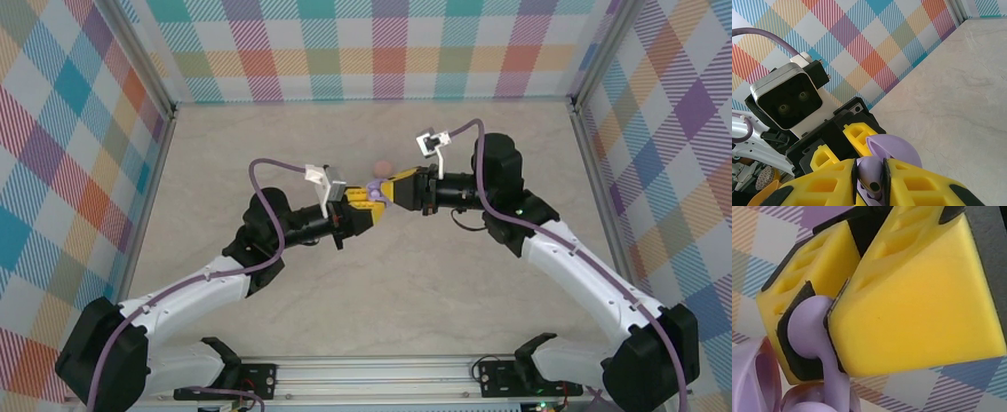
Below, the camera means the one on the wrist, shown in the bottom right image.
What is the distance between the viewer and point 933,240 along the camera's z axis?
0.267 feet

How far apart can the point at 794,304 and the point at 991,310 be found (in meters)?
0.05

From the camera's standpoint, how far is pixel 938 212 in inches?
3.65

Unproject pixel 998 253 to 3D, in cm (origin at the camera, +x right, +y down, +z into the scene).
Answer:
(3.2, -1.3, 9.7)

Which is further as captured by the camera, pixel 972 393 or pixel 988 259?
pixel 972 393

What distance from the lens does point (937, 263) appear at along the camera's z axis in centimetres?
8.0

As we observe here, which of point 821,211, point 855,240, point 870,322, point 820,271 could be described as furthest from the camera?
point 821,211

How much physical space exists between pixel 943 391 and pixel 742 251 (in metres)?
0.49

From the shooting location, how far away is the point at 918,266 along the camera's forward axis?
0.08 metres

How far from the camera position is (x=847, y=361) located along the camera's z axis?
3.06 inches

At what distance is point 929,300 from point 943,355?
13mm

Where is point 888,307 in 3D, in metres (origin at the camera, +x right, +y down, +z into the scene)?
(0.004, 0.000, 0.078)

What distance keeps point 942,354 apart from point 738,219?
727mm

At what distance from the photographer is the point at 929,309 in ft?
0.27

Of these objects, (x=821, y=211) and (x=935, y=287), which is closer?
(x=935, y=287)

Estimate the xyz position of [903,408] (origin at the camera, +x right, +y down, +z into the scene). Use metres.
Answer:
(0.069, 0.205, 0.751)

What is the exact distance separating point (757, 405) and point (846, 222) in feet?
0.26

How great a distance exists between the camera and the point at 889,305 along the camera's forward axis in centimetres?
7.8

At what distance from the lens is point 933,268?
0.08 meters

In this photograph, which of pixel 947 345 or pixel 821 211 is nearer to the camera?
pixel 947 345

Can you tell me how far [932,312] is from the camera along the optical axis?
8.1 centimetres

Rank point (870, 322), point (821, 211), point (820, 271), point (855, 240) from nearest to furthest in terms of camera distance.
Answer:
point (870, 322) < point (820, 271) < point (855, 240) < point (821, 211)

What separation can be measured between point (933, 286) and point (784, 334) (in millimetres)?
35
